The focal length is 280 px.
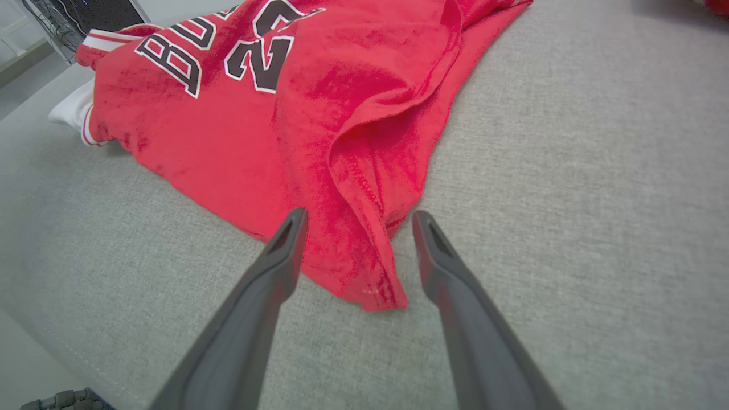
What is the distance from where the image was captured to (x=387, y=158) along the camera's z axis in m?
0.15

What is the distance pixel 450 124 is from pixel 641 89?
0.12m

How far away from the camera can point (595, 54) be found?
0.18 metres

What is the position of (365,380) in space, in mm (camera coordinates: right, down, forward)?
(2, 70, 108)

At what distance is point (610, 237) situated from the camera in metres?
0.12

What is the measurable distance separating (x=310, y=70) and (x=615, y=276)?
0.18 m

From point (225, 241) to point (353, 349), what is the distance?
3.68 inches

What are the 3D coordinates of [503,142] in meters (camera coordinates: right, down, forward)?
(0.079, -0.032, 0.152)

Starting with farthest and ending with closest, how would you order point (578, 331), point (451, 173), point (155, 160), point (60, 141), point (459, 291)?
point (60, 141) → point (155, 160) → point (451, 173) → point (578, 331) → point (459, 291)

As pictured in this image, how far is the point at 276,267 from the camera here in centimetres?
7.8

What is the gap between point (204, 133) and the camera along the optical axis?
20.3 centimetres

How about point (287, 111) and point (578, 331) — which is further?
point (287, 111)

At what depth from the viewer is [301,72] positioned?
169 millimetres

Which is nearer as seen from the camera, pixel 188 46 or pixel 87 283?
pixel 87 283

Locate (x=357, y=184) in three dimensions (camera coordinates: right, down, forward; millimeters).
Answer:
(-2, -8, 138)

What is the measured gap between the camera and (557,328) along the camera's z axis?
103 millimetres

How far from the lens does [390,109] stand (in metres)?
0.15

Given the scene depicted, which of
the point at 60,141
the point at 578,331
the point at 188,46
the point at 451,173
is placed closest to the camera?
the point at 578,331

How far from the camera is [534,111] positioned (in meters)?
0.16

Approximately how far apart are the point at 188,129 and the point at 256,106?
0.05m

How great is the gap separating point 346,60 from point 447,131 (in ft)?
0.25

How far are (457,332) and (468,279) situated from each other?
14 mm

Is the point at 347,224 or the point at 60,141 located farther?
the point at 60,141
